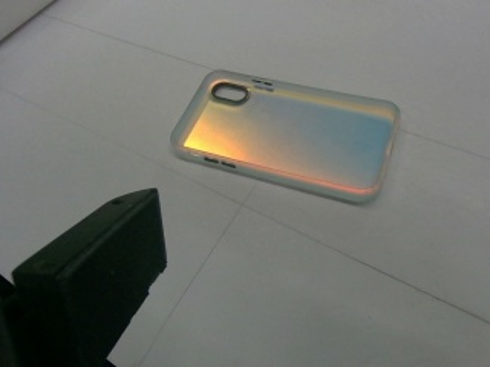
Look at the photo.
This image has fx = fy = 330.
Q: how far away is the phone case at (300, 136) from the camera in this shot
A rough figure will do.
A: About 23 cm
Q: Compute the real length of the phone case at (300, 136). A rough figure will do.
A: About 15 cm
